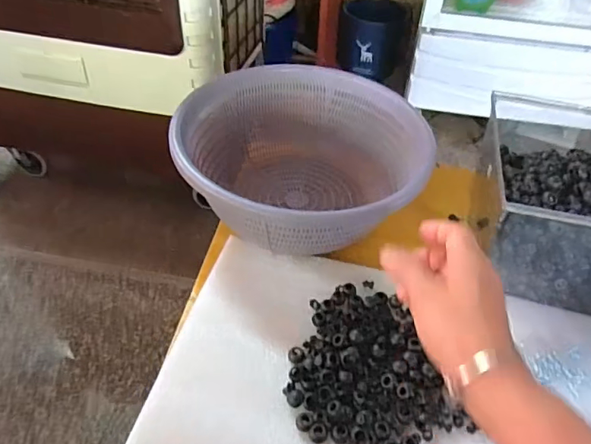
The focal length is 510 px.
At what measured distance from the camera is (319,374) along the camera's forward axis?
17.69 inches

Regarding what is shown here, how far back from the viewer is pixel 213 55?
1.014 m

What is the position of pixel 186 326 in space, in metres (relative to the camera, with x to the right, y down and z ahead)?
(-0.102, 0.098, 0.477)

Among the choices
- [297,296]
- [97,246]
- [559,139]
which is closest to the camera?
[297,296]

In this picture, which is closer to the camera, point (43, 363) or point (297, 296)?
point (297, 296)

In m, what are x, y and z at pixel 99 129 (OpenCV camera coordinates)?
(-0.521, -0.246, 1.353)

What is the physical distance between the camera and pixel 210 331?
478 millimetres

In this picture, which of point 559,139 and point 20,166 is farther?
point 559,139

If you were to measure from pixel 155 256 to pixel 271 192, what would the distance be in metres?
0.642

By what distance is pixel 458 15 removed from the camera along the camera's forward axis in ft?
4.684

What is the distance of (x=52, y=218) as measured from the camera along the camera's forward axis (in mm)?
1296

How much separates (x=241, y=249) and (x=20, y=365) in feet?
2.312

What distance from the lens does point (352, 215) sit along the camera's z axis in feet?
1.757

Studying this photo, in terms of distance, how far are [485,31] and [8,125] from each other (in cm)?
132.1

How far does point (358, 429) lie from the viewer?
0.424 m

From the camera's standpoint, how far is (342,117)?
693 mm

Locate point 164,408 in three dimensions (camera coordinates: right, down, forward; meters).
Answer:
(-0.108, 0.154, 0.420)

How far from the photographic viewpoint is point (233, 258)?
1.807 ft

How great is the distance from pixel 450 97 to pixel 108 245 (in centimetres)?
108.1

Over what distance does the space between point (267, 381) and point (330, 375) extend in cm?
5.7

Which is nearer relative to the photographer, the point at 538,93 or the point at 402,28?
the point at 538,93

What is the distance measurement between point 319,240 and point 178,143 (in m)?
0.182

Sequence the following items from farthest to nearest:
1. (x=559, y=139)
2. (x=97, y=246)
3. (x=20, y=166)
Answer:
1. (x=559, y=139)
2. (x=20, y=166)
3. (x=97, y=246)
